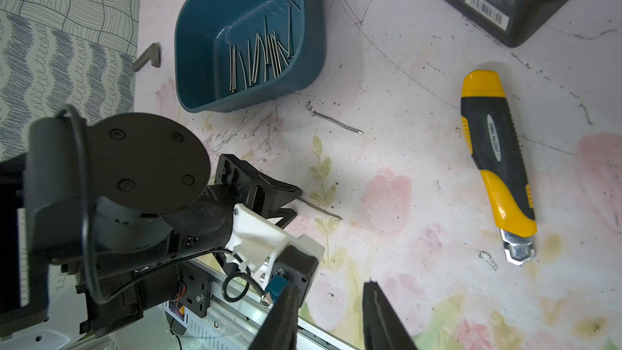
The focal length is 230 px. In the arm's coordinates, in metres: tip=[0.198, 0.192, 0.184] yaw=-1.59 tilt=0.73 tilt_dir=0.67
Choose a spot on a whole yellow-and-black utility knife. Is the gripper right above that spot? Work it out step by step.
Whole yellow-and-black utility knife: at (502, 162)
Going straight down, the gripper lands at: (410, 227)
Offset right in the picture ≈ 0.078 m
Offset up in the picture ≈ 0.060 m
Picture right, in the arm's axes = (cos(yaw), sin(yaw)) = (cos(-1.59), sin(-1.59)) = (-0.019, -1.000)
Picture up, in the arm's axes = (-sin(yaw), cos(yaw)) = (1.000, -0.019)
Move = offset right * picture right + offset up * picture up = 0.078 * (-0.019, -1.000) + 0.060 * (1.000, -0.019) = (0.059, -0.079) m
Goal = tip + move = (0.198, 0.192) + (0.059, -0.079) = (0.257, 0.113) m
Length of the move = sqrt(0.059^2 + (-0.079)^2) = 0.099 m
Lined up (within 0.02 m)? 0.099 >= 0.02, so no
